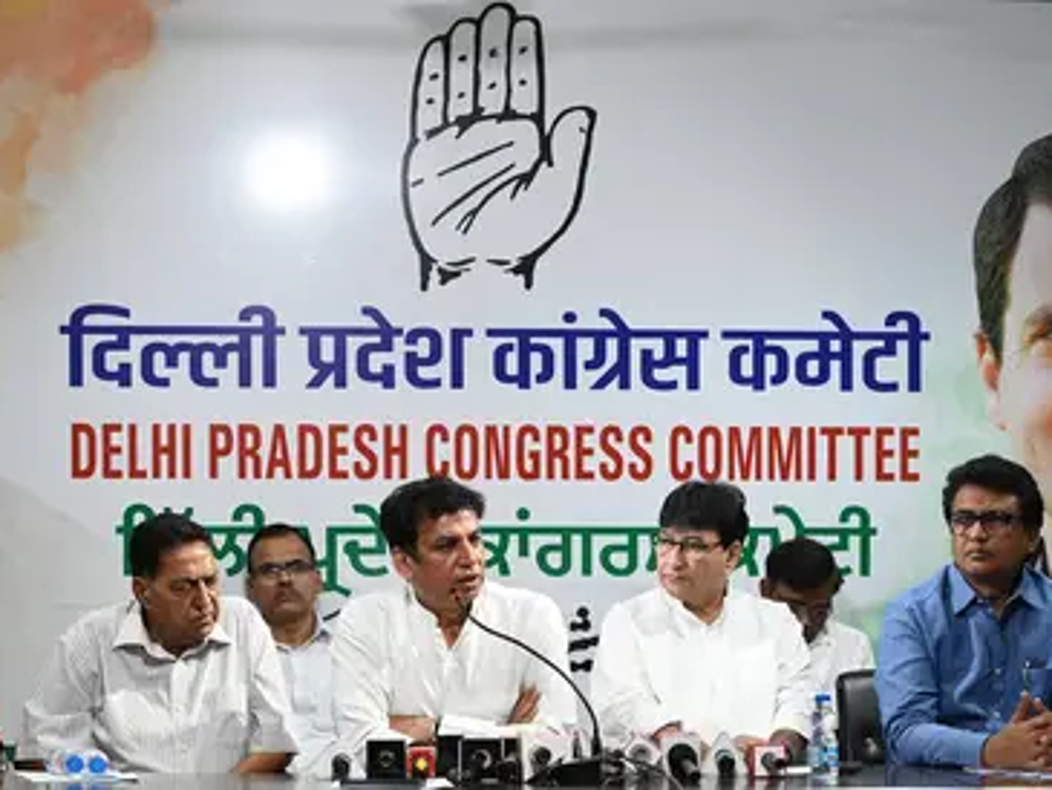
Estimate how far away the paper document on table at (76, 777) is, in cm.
590.6
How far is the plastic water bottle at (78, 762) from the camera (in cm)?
593.8
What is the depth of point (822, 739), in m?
6.234
